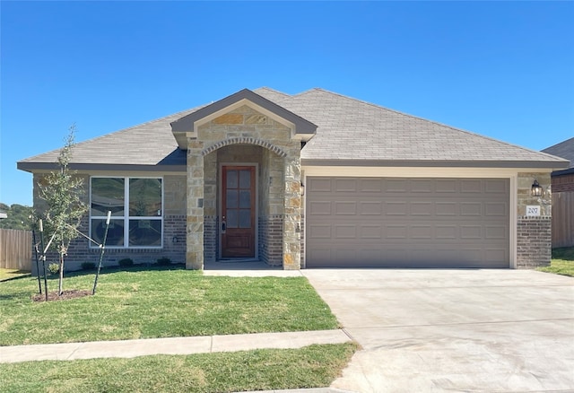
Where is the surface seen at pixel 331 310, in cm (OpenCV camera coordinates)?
(73, 185, 769)

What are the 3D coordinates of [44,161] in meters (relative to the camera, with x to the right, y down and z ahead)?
(-6.35, -0.93, 12.32)

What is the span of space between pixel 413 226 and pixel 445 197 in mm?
1174

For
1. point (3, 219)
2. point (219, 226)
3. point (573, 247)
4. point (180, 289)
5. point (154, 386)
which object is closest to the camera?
point (154, 386)

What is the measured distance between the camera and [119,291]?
914 cm

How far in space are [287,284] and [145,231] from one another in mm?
5373

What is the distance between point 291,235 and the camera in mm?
11633

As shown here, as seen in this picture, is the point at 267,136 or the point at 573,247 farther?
the point at 573,247

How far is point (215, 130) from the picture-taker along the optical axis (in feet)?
37.6

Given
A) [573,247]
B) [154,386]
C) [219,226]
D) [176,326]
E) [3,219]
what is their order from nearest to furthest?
[154,386] → [176,326] → [219,226] → [573,247] → [3,219]

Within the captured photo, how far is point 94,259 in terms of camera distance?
12922 millimetres

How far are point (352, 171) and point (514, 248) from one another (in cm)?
481

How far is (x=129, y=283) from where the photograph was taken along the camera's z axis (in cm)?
986

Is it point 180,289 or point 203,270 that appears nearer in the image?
point 180,289

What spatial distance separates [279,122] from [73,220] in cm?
603

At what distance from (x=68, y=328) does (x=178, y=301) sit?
73.4 inches

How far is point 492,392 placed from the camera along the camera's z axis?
455cm

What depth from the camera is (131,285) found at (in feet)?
31.6

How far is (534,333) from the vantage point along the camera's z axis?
6.32 metres

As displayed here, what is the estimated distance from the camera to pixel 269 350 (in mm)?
5617

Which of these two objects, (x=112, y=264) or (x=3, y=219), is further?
(x=3, y=219)

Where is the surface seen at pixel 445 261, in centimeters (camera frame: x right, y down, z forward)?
(427, 175, 1269)

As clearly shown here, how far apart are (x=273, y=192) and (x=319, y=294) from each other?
3898mm
